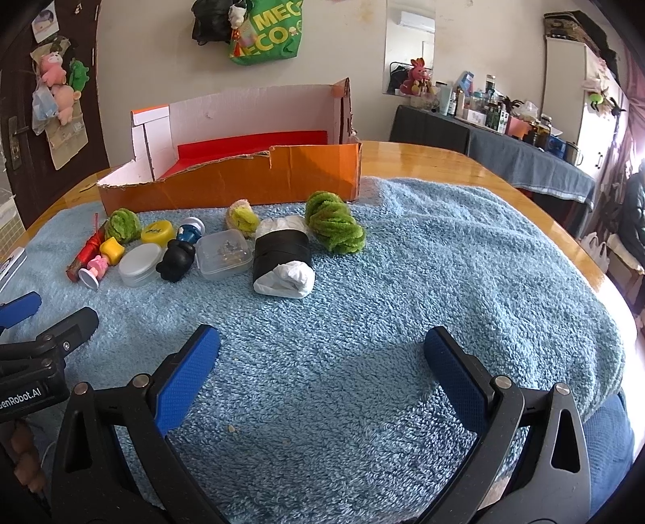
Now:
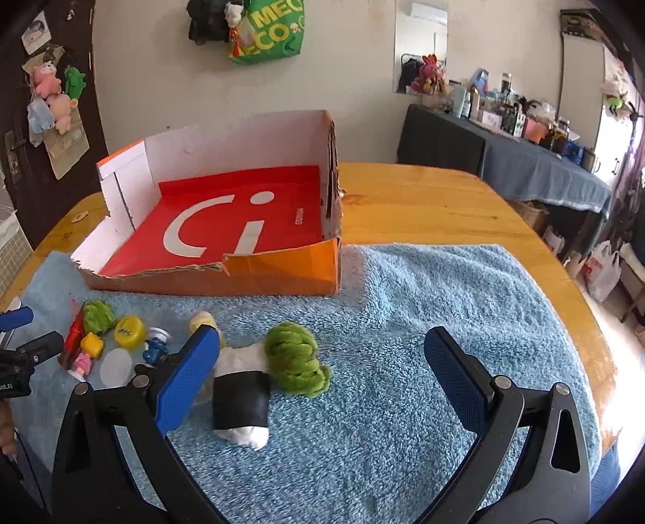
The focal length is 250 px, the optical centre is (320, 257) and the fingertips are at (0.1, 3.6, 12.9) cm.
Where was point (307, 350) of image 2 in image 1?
[344, 207]
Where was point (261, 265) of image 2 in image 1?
[300, 159]
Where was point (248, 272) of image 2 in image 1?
[287, 165]
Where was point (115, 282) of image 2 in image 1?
[145, 195]
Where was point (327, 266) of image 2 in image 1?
[350, 168]
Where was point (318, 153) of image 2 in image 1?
[326, 119]
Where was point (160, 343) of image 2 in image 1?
[195, 230]
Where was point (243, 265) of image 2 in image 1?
[285, 157]
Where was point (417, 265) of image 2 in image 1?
[418, 190]
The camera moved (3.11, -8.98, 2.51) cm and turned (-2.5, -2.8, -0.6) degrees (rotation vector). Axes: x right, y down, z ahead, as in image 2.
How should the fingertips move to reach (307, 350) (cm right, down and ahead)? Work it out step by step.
Same point in image 1: (344, 207)
Lens distortion: small
Without the rotation = (344, 207) rotated by (2.5, 2.8, 0.6) degrees = (357, 196)
Shift in y = 196 - 350 = -154 px
Pixels from centre = 196 - 257 = -61 px
Depth = (focal length · move down - pixels from centre · move ahead) / shift = (250 · (-8.98) - (-61) · 2.51) / (-154) = (-2245 - (-153.11)) / (-154) = -2091.89 / (-154) = 13.6 cm
Right of the camera ≈ -0.7 cm
Down from the camera ≈ 5.4 cm
From the fingertips = (right, down, depth) - fingertips = (-0.7, 5.4, 13.6) - (0.1, 3.6, 12.9) = (-0.8, 1.8, 0.7) cm
Would closing now pinch that exact spot? no
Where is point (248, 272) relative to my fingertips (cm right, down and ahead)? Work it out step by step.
Same point in image 1: (287, 165)
Lens distortion: small
Without the rotation = (287, 165) rotated by (2.5, 2.8, 0.6) degrees = (300, 153)
Shift in y = 153 - 272 = -119 px
Pixels from centre = 153 - 257 = -104 px
Depth = (focal length · move down - pixels from centre · move ahead) / shift = (250 · (-8.98) - (-104) · 2.51) / (-119) = (-2245 - (-261.04)) / (-119) = -1983.96 / (-119) = 16.7 cm
Right of the camera ≈ -5.0 cm
Down from the camera ≈ 1.0 cm
From the fingertips = (right, down, depth) - fingertips = (-5.0, 1.0, 16.7) - (0.1, 3.6, 12.9) = (-5.1, -2.6, 3.8) cm
Would closing now pinch that exact spot? no
